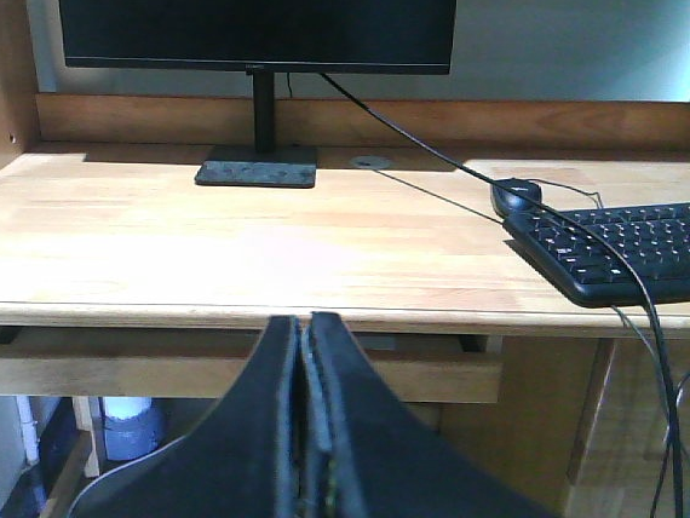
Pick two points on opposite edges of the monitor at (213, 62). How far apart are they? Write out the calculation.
Real span ≈ 53.2 cm
Edge pixels: (65, 62), (449, 62)
Apparent span = 449 - 65 = 384 px
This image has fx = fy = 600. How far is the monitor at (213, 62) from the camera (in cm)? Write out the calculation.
Depth = focal length * real span / apparent span = 600 * 53.2 / 384 = 83.1 cm
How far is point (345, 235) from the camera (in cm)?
71.1
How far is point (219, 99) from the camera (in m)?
1.01
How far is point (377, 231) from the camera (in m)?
0.72
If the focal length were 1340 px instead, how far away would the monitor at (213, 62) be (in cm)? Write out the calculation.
Depth = focal length * real span / apparent span = 1340 * 53.2 / 384 = 185.6 cm
